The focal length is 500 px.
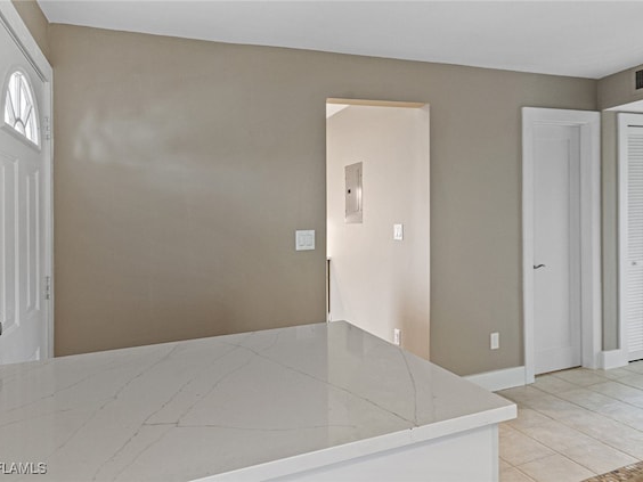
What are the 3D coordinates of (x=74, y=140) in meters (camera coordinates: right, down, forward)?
(-1.33, -0.54, 2.71)

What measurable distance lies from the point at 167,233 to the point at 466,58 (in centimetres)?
229

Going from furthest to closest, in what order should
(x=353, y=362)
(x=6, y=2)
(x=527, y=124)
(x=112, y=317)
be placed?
(x=527, y=124) > (x=112, y=317) > (x=6, y=2) > (x=353, y=362)

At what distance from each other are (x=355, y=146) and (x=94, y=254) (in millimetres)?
2676

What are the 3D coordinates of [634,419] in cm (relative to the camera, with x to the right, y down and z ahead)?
(199, 114, 310)

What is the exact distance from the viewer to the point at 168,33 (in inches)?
111

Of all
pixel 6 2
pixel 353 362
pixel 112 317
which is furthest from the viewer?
pixel 112 317

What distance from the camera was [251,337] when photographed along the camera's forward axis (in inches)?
64.6

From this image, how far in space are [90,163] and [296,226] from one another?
4.02 ft

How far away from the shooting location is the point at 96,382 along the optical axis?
1.20m

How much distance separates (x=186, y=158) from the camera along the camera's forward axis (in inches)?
115

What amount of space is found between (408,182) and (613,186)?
1750 millimetres

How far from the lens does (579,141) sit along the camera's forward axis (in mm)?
4003

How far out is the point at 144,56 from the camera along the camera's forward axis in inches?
111

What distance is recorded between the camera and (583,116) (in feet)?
12.8

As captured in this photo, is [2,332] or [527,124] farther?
[527,124]

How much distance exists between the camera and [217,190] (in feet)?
9.76

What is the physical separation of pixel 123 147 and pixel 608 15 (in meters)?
2.75

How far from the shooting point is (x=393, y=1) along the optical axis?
245cm

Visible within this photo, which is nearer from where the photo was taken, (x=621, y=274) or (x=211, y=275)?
(x=211, y=275)

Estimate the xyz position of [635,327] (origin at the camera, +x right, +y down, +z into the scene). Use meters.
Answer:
(2.70, 0.74, 4.20)

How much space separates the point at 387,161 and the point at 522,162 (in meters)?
1.05
